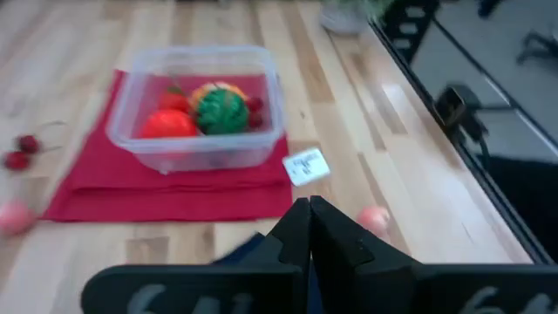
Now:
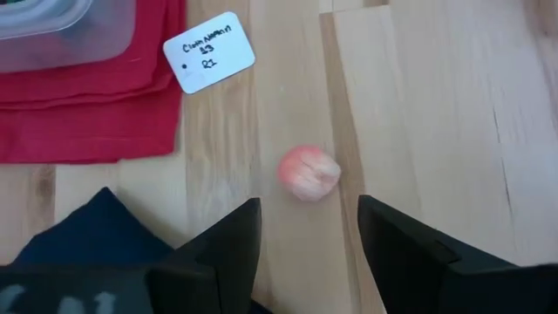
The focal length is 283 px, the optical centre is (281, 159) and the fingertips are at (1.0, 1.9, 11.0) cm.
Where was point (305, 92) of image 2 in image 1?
[359, 187]
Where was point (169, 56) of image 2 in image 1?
[286, 166]
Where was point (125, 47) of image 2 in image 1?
[262, 161]
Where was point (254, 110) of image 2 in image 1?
[334, 195]
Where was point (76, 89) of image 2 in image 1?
[237, 180]
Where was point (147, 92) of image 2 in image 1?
[279, 182]
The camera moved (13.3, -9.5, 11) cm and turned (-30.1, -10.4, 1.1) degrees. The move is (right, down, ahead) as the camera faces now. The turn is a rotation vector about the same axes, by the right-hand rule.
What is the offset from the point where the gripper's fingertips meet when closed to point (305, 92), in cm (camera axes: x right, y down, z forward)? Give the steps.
Same point in image 1: (359, 187)
Lens distortion: small
With the camera's turn undone = (359, 187) rotated by (30.1, 10.4, -1.1) degrees = (429, 23)
Disparity in x = 429 - 305 = 124 px
Pixels from centre = 429 - 281 = 148 px
Depth = (focal length * move right - pixels from centre * move ahead) / disparity = (283 * 13.3 - 148 * 11) / 124 = (3763.9 - 1628) / 124 = 2135.9 / 124 = 17.2 cm
Right of the camera = (x - centre x) * depth / focal length = (305 - 281) * 17.2 / 283 = 1.5 cm
Down from the camera = (y - centre y) * depth / focal length = (92 - 159) * 17.2 / 283 = -4.1 cm
Offset = (right, down, depth) - fingertips = (1.5, -4.1, 17.2) - (1.0, 1.9, 11.0) = (0.5, -6.0, 6.2) cm
Between the fingers? no
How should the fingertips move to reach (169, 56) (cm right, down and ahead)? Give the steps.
Same point in image 1: (286, 166)
Lens distortion: small
With the camera's turn undone = (286, 166) rotated by (30.1, 10.4, -1.1) degrees = (342, 1)
Disparity in x = 342 - 169 = 173 px
Pixels from centre = 342 - 281 = 61 px
Depth = (focal length * move right - pixels from centre * move ahead) / disparity = (283 * 13.3 - 61 * 11) / 173 = (3763.9 - 671) / 173 = 3092.9 / 173 = 17.9 cm
Right of the camera = (x - centre x) * depth / focal length = (169 - 281) * 17.9 / 283 = -7.1 cm
Down from the camera = (y - centre y) * depth / focal length = (56 - 159) * 17.9 / 283 = -6.5 cm
Offset = (right, down, depth) - fingertips = (-7.1, -6.5, 17.9) - (1.0, 1.9, 11.0) = (-8.1, -8.4, 6.9) cm
Between the fingers? no
